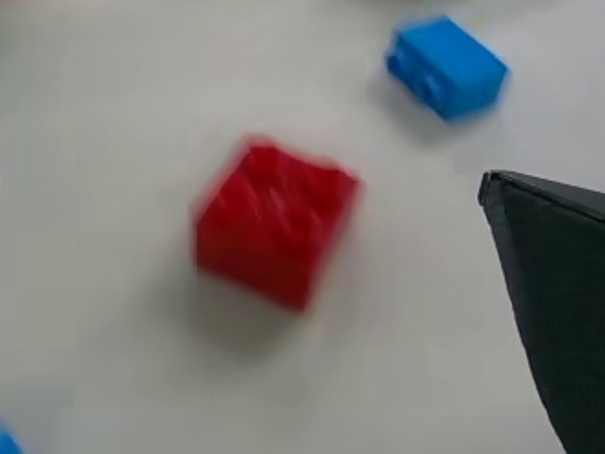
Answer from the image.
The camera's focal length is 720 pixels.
The estimated depth of the point at <587, 440> from the camera is 84 millimeters.
The camera sees the point at <449, 84> at a depth of 227 millimeters.
The Euclidean distance from the point at <266, 305> to the point at <425, 119> measures 87 millimeters.
The distance between the lens and the point at <266, 305> is 183 millimeters.
Of the point at <425, 119> and the point at <553, 4>, the camera is farther from the point at <553, 4>.
